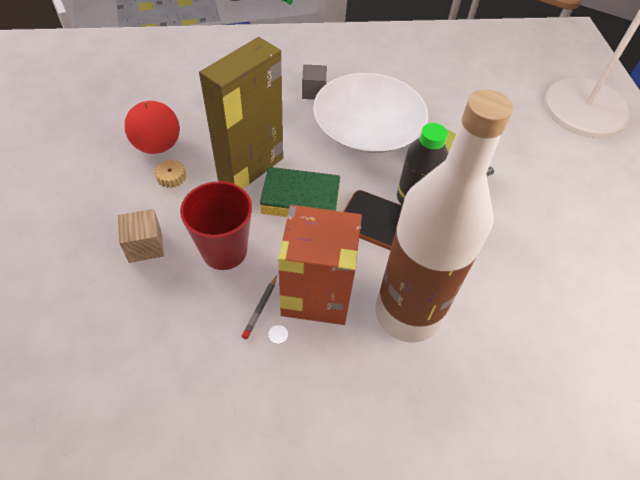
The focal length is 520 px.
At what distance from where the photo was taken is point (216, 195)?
1.957 feet

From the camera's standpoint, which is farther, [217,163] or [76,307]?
[217,163]

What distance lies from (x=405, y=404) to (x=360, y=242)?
0.20m

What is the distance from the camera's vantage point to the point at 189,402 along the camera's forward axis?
0.53m

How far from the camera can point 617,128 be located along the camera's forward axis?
2.520 ft

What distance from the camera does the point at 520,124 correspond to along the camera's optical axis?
0.78 metres

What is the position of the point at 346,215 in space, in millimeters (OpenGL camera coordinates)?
(26, 24, -521)

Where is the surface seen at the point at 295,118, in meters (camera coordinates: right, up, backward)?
(-0.036, 0.179, -0.770)

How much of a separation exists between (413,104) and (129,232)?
43.5 cm

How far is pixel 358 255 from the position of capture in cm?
63.7

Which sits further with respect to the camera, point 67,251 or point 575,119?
point 575,119

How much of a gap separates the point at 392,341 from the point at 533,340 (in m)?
0.16

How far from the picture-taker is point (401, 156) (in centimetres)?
73.5

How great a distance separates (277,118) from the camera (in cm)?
65.4

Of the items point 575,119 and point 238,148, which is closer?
point 238,148

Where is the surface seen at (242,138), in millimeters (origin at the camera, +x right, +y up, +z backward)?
(-92, 120, -621)

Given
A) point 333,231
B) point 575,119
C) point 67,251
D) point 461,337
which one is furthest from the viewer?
point 575,119

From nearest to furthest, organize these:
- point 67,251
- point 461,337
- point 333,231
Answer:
point 333,231, point 461,337, point 67,251

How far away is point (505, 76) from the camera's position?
0.85 meters

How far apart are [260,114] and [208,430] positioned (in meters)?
0.35

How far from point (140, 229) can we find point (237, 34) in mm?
445

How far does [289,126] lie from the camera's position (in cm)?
76.0

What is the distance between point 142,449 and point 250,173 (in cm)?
34.7
